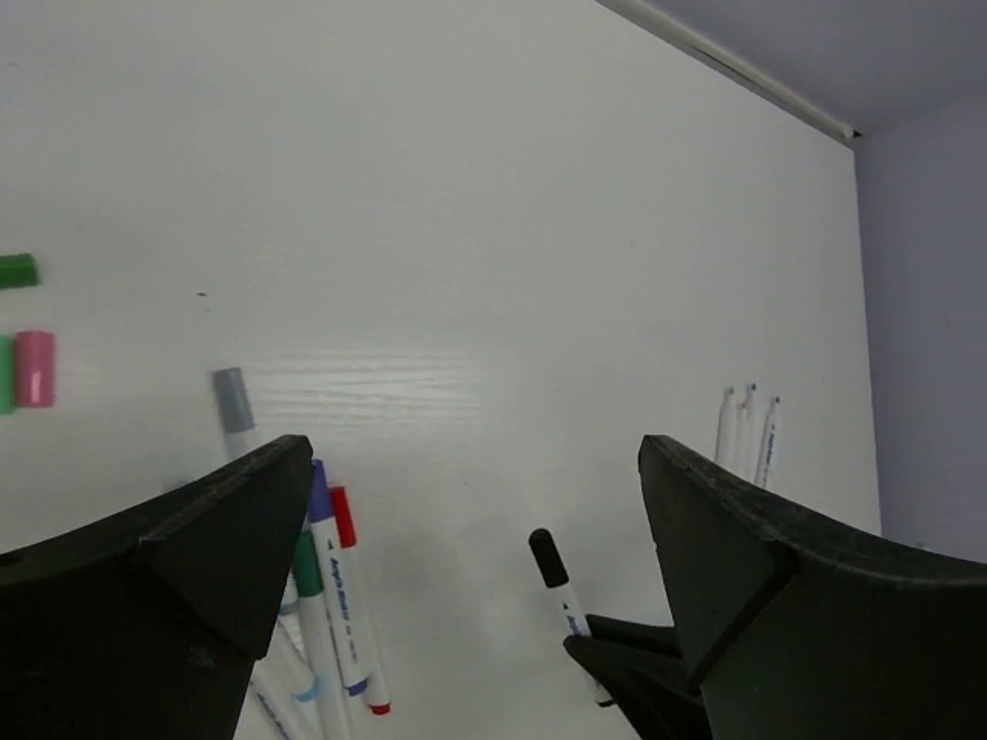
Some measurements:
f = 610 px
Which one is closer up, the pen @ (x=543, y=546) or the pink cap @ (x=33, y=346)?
Closer: the pink cap
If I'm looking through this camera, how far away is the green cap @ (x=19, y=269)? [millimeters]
Maybe 233mm.
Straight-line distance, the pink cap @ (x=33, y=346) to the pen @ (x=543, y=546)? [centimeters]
Just about 23.7cm.
